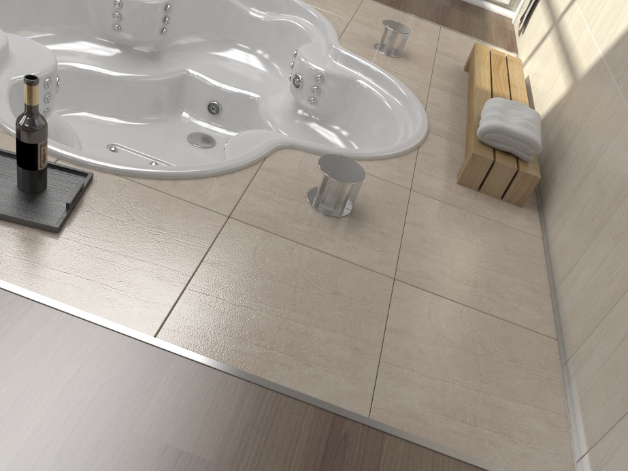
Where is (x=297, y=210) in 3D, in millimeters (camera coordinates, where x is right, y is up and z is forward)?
(-49, 75, 1822)

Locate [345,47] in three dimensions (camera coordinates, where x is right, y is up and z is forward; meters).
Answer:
(0.16, 0.93, 2.97)

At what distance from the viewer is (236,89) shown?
3182 mm

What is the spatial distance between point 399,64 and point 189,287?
196 cm

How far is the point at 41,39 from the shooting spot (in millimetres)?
2900

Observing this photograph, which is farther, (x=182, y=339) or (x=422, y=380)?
(x=422, y=380)

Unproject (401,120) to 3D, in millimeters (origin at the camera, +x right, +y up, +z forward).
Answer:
(383, 504, 2632)

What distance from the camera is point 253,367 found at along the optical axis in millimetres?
1331

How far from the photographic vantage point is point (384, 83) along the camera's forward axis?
9.21ft

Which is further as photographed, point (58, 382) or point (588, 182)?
point (588, 182)

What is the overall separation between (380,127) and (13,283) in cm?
186

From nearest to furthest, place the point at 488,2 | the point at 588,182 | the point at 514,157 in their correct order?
the point at 588,182 → the point at 514,157 → the point at 488,2

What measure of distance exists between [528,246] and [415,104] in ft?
2.96

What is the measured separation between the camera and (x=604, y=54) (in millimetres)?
2220

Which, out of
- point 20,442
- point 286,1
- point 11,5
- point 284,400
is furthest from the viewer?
point 286,1

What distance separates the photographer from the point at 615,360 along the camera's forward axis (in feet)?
4.60

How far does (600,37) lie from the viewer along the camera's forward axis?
91.7 inches

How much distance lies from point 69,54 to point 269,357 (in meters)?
2.25

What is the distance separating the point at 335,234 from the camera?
70.2 inches

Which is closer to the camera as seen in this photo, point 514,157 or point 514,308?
point 514,308

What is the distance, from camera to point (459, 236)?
6.44 feet

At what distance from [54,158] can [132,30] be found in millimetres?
1471

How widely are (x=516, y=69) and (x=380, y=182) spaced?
1377mm
